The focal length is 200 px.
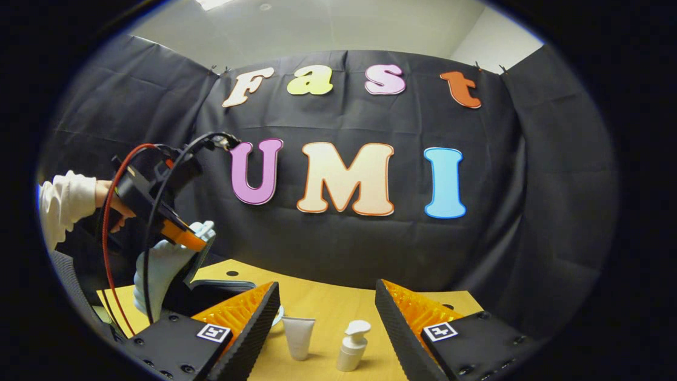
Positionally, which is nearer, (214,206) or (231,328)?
(231,328)

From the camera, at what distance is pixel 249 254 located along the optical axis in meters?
0.778

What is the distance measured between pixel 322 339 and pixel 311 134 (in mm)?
856

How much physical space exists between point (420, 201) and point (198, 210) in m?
1.067

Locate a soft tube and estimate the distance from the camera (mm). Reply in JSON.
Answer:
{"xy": [297, 338], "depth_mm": 255}

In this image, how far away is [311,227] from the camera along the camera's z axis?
0.727 metres

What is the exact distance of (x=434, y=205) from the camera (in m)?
0.630

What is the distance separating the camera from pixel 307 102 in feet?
2.942

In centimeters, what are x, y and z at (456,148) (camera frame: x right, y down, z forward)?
(46.8, -19.2, 65.5)

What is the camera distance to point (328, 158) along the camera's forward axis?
2.549 ft

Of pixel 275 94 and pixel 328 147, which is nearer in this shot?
pixel 328 147

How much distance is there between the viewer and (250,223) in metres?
0.780

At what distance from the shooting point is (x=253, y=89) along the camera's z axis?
38.24 inches

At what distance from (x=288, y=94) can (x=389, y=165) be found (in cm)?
71.6

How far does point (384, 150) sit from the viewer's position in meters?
0.733

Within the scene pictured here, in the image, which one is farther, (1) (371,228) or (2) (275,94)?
(2) (275,94)

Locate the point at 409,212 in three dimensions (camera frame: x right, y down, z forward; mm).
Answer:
(252, 84, 652)

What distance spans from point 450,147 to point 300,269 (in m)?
0.819
